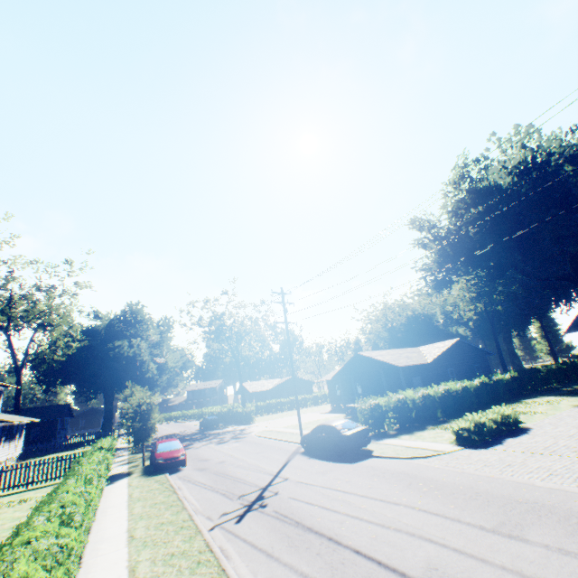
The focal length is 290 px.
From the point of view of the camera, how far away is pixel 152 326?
222ft

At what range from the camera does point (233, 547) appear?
7.79 m

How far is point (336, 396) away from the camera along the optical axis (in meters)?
44.7

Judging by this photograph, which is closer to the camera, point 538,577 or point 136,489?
point 538,577

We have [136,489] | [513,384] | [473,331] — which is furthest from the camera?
[473,331]

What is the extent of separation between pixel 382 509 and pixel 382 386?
30038mm

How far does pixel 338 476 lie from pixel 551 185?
44.4 metres

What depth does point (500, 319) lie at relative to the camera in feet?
206

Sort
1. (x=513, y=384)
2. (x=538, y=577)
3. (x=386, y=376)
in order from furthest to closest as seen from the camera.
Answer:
(x=386, y=376) → (x=513, y=384) → (x=538, y=577)

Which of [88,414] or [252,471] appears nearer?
[252,471]

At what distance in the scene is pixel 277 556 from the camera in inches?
277

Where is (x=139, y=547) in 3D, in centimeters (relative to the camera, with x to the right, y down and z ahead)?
(-429, 742, 829)

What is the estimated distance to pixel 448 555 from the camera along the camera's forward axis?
614cm

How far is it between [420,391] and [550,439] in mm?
9953

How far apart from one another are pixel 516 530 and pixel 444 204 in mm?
46806

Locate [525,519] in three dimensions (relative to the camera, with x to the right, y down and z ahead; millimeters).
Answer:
(5771, 5639, 7062)

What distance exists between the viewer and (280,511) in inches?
380

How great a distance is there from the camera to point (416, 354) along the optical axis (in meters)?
33.2

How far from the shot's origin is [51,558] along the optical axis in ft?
16.1

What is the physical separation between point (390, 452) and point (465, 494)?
5985 millimetres

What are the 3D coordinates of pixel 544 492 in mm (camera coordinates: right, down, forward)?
(7304, 5830, 8273)

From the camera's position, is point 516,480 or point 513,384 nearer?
point 516,480

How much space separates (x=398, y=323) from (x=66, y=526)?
66.8 meters
